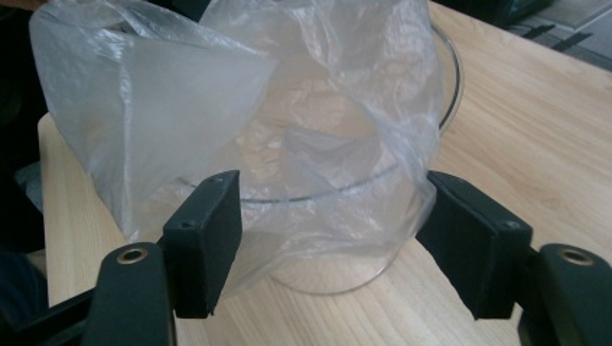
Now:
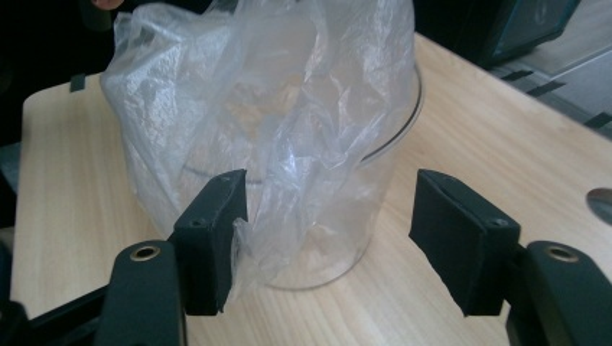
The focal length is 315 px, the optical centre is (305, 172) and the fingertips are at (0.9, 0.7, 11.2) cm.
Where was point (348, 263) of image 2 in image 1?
[386, 259]
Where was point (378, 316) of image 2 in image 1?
[428, 315]
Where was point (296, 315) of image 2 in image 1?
[339, 320]
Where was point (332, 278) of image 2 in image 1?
[372, 278]
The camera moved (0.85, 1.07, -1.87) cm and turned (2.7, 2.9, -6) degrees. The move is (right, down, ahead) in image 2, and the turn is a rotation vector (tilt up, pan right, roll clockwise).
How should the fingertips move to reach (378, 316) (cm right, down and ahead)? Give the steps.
Match in image 1: (428, 315)
Lens distortion: small
Without the rotation = (428, 315) rotated by (-2.7, -2.9, 6) degrees = (396, 342)
Shift in y = 342 - 316 = 26 px
Pixels from centre = 342 - 172 = 170 px
Depth = (focal length · move down - pixels from centre · move ahead) / shift = (315 · 1.07 - 170 · (-1.87)) / 26 = (337.05 - (-317.9)) / 26 = 654.95 / 26 = 25.2 cm
Right of the camera = (x - centre x) · depth / focal length = (378 - 305) · 25.2 / 315 = 5.8 cm
Down from the camera = (y - centre y) · depth / focal length = (316 - 172) · 25.2 / 315 = 11.5 cm
Offset = (right, down, depth) - fingertips = (5.8, 11.5, 25.2) - (0.9, 0.7, 11.2) = (4.9, 10.8, 14.0) cm
If I closed now, would that point be between the fingertips? no
